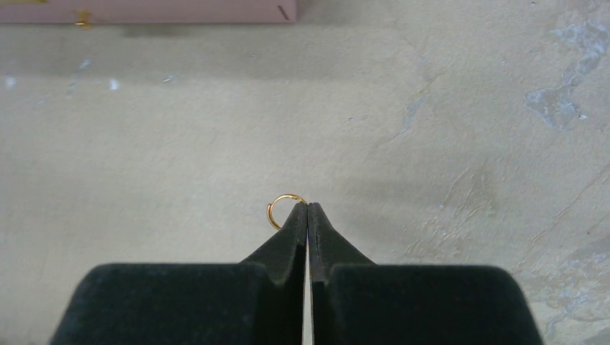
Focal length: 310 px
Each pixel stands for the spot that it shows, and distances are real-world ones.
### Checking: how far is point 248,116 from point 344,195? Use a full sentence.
Point 248,116 and point 344,195 are 7.9cm apart.

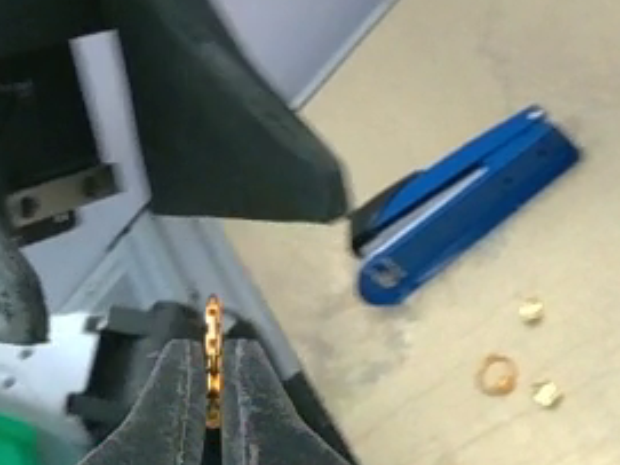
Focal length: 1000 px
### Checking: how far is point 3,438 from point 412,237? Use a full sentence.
Point 3,438 and point 412,237 are 36.9cm apart.

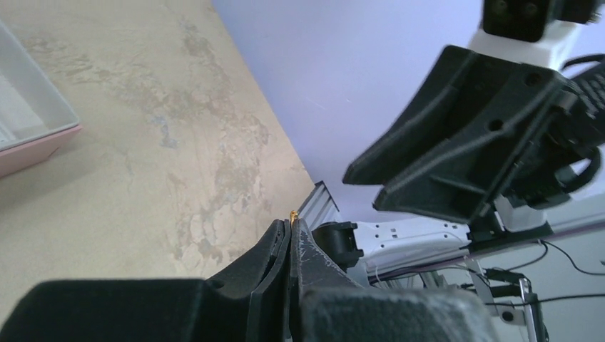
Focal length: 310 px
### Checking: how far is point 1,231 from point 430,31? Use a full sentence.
Point 1,231 and point 430,31 are 71.7cm apart.

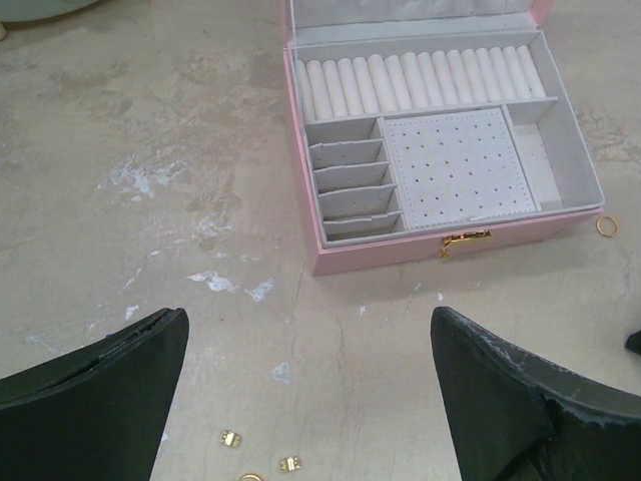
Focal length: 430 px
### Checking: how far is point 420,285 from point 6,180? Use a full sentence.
Point 420,285 and point 6,180 are 37.1cm apart.

